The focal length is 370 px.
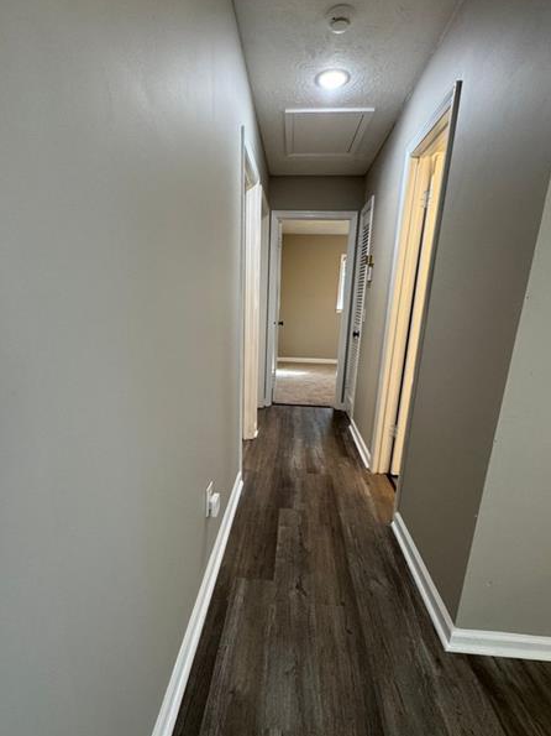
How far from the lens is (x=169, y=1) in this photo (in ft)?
3.17

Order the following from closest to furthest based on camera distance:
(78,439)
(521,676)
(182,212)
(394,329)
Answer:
1. (78,439)
2. (182,212)
3. (521,676)
4. (394,329)

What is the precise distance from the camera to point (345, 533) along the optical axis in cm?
204

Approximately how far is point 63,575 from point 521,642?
1.65 m

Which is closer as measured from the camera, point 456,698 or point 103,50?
point 103,50

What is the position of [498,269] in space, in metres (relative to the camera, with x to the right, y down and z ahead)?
(0.74, -0.32, 1.33)

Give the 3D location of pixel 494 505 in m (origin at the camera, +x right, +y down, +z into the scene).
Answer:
(0.75, 0.48, 1.27)

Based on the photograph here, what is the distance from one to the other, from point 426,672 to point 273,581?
26.8 inches

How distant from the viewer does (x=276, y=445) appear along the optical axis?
10.7 feet

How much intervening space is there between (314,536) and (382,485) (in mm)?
854

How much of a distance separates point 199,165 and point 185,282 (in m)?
0.40

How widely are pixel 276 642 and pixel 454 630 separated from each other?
677mm

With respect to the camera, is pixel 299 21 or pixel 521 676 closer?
pixel 521 676

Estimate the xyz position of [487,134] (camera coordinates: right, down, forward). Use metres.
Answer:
(0.76, -0.83, 1.50)

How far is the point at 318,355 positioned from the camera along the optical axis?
766 centimetres

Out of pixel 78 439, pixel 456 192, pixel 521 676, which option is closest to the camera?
pixel 78 439

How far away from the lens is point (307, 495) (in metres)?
2.44

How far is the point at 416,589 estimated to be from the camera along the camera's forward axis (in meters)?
1.64

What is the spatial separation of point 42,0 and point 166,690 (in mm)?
1472

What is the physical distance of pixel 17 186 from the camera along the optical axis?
44 centimetres

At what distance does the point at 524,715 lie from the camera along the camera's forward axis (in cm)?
112

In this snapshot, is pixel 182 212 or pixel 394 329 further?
pixel 394 329

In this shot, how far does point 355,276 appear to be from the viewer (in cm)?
414
